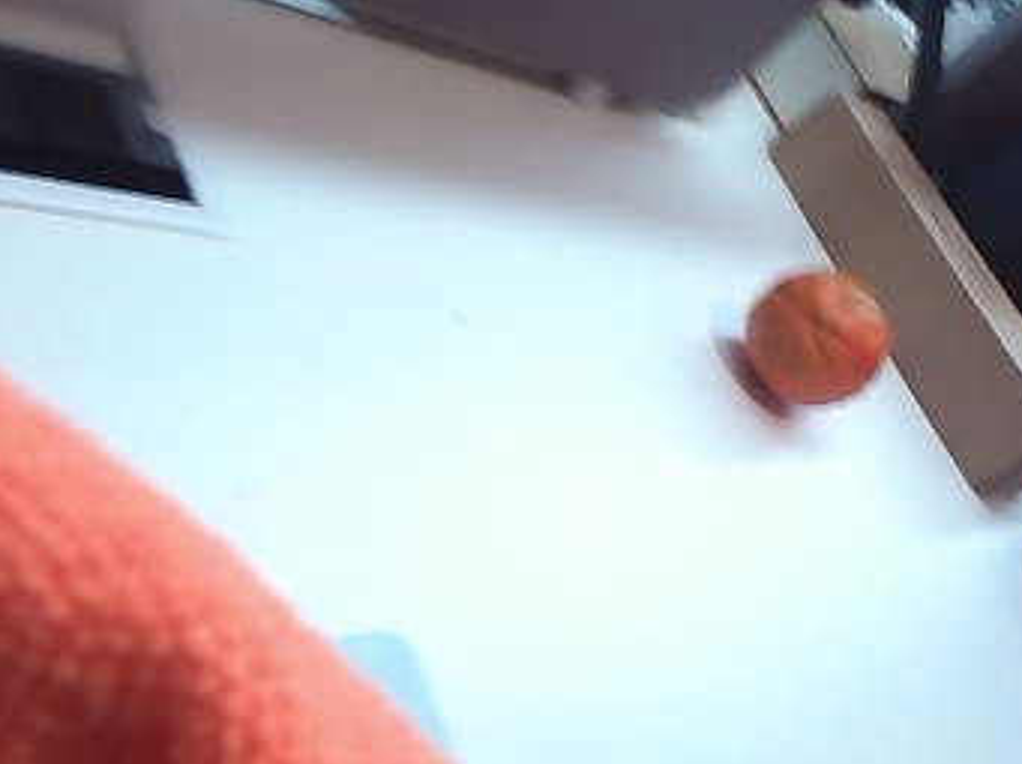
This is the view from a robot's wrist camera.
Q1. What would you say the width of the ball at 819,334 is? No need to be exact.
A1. About 0.08 m.

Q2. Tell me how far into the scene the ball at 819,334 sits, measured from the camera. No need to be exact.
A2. About 0.71 m.

